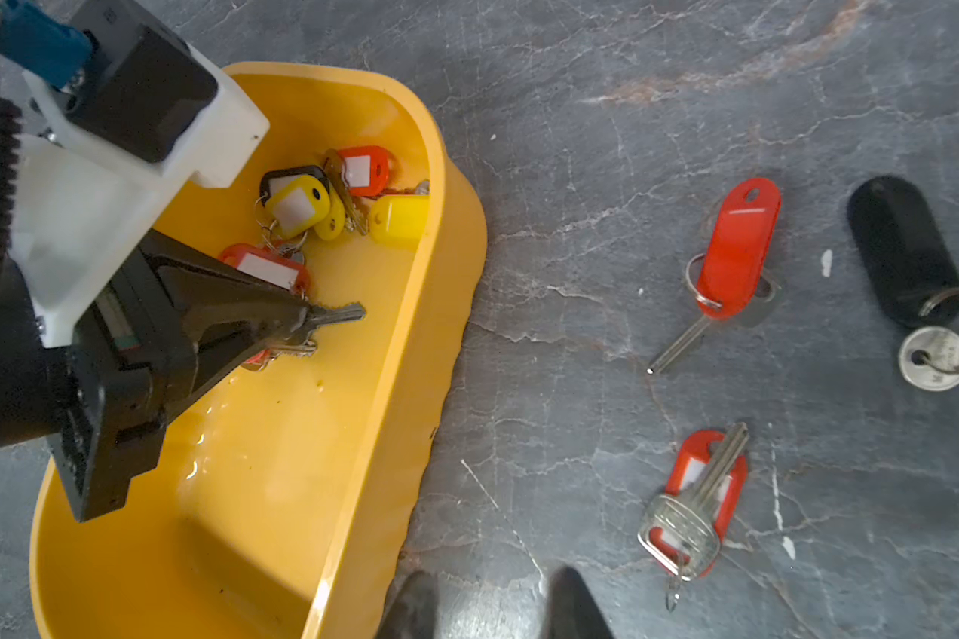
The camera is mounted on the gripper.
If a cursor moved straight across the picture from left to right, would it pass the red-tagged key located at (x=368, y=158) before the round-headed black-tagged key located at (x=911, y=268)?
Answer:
Yes.
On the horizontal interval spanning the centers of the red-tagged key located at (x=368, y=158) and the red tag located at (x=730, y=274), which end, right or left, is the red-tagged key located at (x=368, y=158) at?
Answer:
Left.
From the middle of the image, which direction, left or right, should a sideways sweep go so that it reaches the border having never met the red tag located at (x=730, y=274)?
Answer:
Left.
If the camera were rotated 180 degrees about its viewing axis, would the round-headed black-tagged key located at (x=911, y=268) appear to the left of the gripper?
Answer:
Yes.
